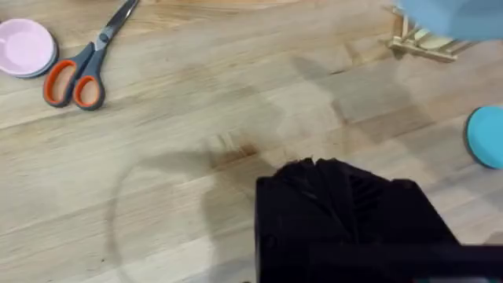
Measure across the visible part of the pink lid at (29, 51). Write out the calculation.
Real size ≈ 8.2 cm
Endpoints: (29, 19), (29, 78)
Size in the image = 78 - 19 = 59 px
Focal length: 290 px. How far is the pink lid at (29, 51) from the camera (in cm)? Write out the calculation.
Depth = focal length × real size / size in the image = 290 × 8.2 / 59 = 40.3 cm
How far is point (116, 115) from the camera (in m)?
0.416
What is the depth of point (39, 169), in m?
0.390
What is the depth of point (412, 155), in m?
0.489
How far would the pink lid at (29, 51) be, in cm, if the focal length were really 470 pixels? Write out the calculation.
Depth = focal length × real size / size in the image = 470 × 8.2 / 59 = 65.3 cm
